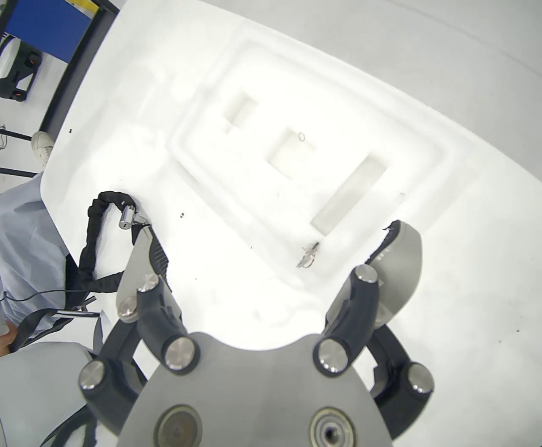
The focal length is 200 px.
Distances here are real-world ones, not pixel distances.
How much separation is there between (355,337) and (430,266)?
0.698ft

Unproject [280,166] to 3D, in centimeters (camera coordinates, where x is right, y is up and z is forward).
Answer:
(2.0, 6.0, 24.5)

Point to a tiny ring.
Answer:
[302, 136]

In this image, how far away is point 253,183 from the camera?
0.255m

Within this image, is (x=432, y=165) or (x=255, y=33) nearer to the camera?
(x=432, y=165)

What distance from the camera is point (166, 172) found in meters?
0.352

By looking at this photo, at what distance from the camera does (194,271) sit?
326 mm

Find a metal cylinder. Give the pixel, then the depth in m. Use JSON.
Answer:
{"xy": [125, 217], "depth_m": 0.333}

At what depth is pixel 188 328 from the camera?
32.9 cm

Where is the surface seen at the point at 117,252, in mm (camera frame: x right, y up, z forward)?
(-292, -71, 395)

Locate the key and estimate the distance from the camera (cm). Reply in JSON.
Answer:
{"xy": [309, 257], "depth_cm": 22.6}

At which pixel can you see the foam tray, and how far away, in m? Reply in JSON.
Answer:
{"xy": [199, 127], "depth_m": 0.286}

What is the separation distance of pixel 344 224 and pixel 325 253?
3.8 cm

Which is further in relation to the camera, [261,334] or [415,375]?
[261,334]

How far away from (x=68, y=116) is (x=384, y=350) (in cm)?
73.7

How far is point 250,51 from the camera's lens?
0.846 ft

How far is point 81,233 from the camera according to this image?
44.2 centimetres

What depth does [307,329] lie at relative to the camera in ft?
0.850

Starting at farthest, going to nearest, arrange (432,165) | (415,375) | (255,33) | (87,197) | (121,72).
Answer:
(87,197), (121,72), (255,33), (432,165), (415,375)

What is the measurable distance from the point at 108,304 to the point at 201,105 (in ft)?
1.397

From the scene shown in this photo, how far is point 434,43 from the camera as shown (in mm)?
217
